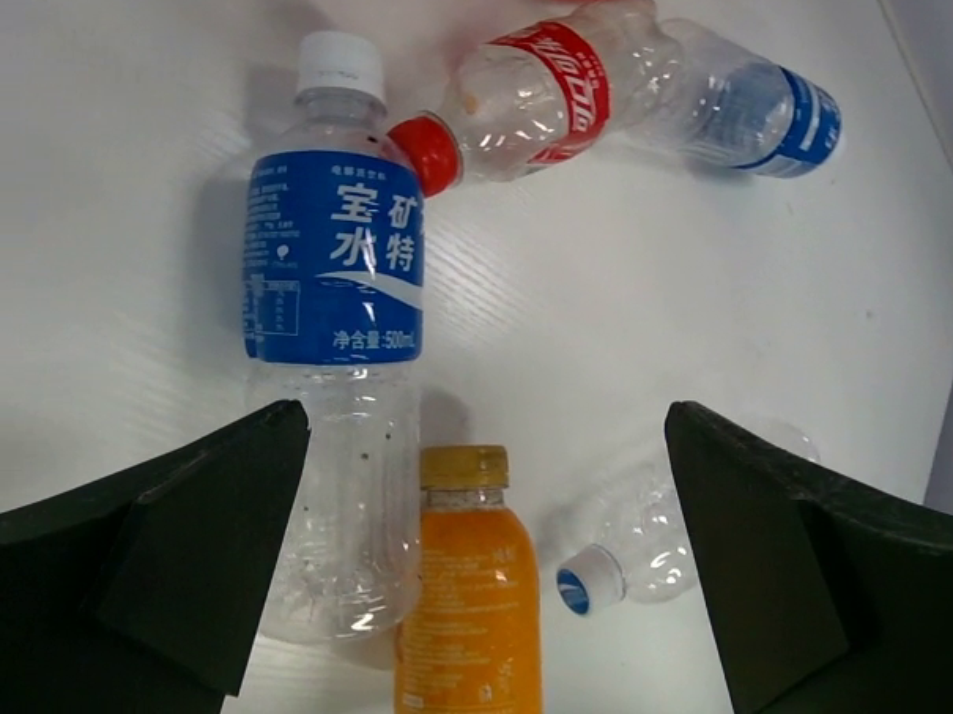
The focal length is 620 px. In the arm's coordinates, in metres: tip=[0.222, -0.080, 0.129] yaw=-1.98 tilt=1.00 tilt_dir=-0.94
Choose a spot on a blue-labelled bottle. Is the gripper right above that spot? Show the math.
Blue-labelled bottle: pixel (333, 353)
Where the gripper would land: (358, 381)
Offset right in the picture ≈ -0.010 m
Offset up in the picture ≈ 0.011 m
Picture right, in the arm's axes = (cos(yaw), sin(yaw)) = (cos(-1.98), sin(-1.98)) = (-0.398, -0.917)
Picture up, in the arm's axes = (-sin(yaw), cos(yaw)) = (0.917, -0.398)
Move = offset right * picture right + offset up * picture up = -0.010 * (-0.398, -0.917) + 0.011 * (0.917, -0.398) = (0.014, 0.005) m
Goal = tip + move = (0.222, -0.080) + (0.014, 0.005) = (0.236, -0.075) m
Distance to move = sqrt(0.014^2 + 0.005^2) = 0.015 m
Lined up (within 0.02 m)? 0.015 < 0.02, so yes
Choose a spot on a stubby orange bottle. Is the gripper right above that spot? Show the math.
Stubby orange bottle: pixel (467, 588)
Where the gripper would land: (358, 381)
Offset right in the picture ≈ 0.046 m
Offset up in the picture ≈ -0.088 m
Picture right, in the arm's axes = (cos(yaw), sin(yaw)) = (cos(-1.98), sin(-1.98)) = (-0.398, -0.917)
Picture up, in the arm's axes = (-sin(yaw), cos(yaw)) = (0.917, -0.398)
Move = offset right * picture right + offset up * picture up = 0.046 * (-0.398, -0.917) + (-0.088) * (0.917, -0.398) = (-0.099, -0.007) m
Goal = tip + move = (0.222, -0.080) + (-0.099, -0.007) = (0.123, -0.087) m
Distance to move = sqrt((-0.099)^2 + (-0.007)^2) = 0.099 m
Lined up (within 0.02 m)? 0.099 >= 0.02, so no
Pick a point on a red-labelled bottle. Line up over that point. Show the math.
Red-labelled bottle: pixel (519, 98)
Where the gripper would land: (358, 381)
Offset right in the picture ≈ 0.074 m
Offset up in the picture ≈ 0.108 m
Picture right, in the arm's axes = (cos(yaw), sin(yaw)) = (cos(-1.98), sin(-1.98)) = (-0.398, -0.917)
Picture up, in the arm's axes = (-sin(yaw), cos(yaw)) = (0.917, -0.398)
Move = offset right * picture right + offset up * picture up = 0.074 * (-0.398, -0.917) + 0.108 * (0.917, -0.398) = (0.070, -0.111) m
Goal = tip + move = (0.222, -0.080) + (0.070, -0.111) = (0.292, -0.191) m
Distance to move = sqrt(0.070^2 + (-0.111)^2) = 0.131 m
Lined up before the move (within 0.02 m)? 0.131 >= 0.02, so no
